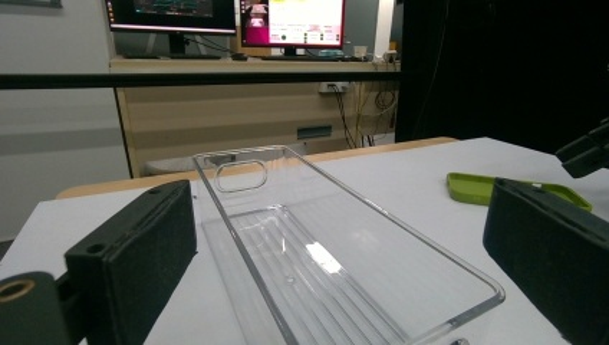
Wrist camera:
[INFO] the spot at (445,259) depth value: 16.2 cm
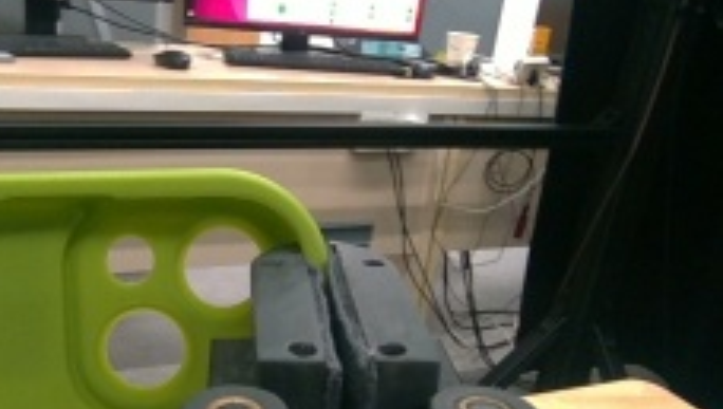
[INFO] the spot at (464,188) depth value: 175.8 cm
